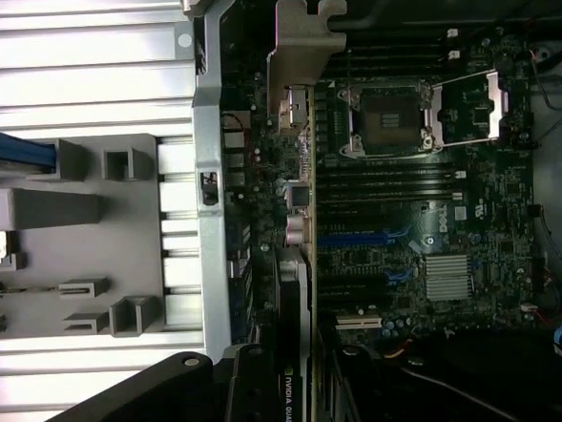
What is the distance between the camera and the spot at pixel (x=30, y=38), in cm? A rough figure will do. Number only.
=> 39
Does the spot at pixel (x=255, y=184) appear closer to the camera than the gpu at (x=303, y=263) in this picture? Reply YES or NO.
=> NO.
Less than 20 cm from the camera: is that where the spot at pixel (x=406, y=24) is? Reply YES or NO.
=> NO.
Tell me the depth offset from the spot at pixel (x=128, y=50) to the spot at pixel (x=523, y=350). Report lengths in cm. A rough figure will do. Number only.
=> -6
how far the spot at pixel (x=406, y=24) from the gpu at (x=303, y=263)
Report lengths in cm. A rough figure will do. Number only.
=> 32
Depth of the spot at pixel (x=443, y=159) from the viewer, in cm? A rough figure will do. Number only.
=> 38
